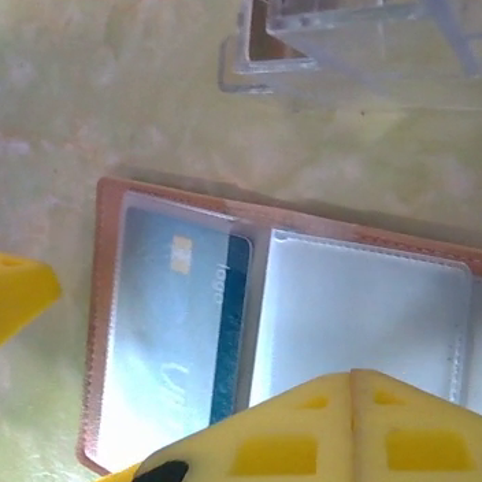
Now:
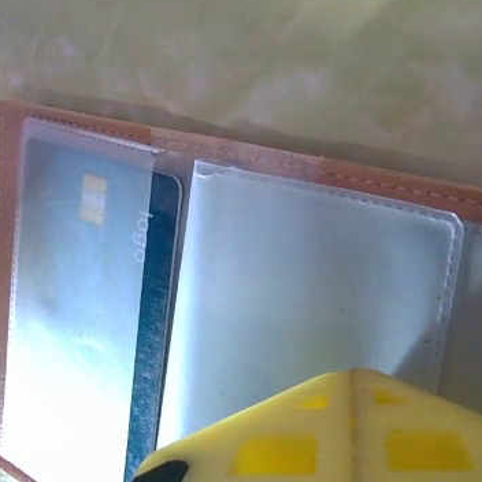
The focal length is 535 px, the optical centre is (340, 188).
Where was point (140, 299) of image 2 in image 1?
[219, 331]
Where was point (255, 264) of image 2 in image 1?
[308, 304]
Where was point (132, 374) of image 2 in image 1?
[211, 391]
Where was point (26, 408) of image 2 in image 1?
[120, 422]
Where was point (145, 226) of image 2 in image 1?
[223, 276]
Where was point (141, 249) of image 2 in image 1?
[220, 293]
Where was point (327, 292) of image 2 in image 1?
[363, 324]
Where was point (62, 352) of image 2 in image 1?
[153, 375]
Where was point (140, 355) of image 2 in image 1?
[218, 375]
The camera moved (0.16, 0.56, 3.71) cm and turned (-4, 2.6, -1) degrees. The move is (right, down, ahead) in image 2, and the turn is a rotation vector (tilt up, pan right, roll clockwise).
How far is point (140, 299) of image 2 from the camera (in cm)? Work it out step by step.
In image 1: (219, 331)
Lens distortion: small
Corrected for the turn = (219, 331) rotated by (4, -2.6, 1) degrees = (193, 291)
Shift in x = 193 - 140 = 53 px
Pixels from centre = 193 - 340 = -147 px
Depth = (focal length * move right - pixels from centre * move ahead) / shift = (535 * 0.16 - (-147) * 3.71) / 53 = (85.6 - (-545.37)) / 53 = 630.97 / 53 = 11.9 cm
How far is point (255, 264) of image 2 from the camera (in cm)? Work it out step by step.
In image 1: (308, 304)
Lens distortion: small
Corrected for the turn = (308, 304) rotated by (4, -2.6, 1) degrees = (282, 265)
Shift in x = 282 - 255 = 27 px
Pixels from centre = 282 - 340 = -58 px
Depth = (focal length * move right - pixels from centre * move ahead) / shift = (535 * 0.16 - (-58) * 3.71) / 27 = (85.6 - (-215.18)) / 27 = 300.78 / 27 = 11.1 cm
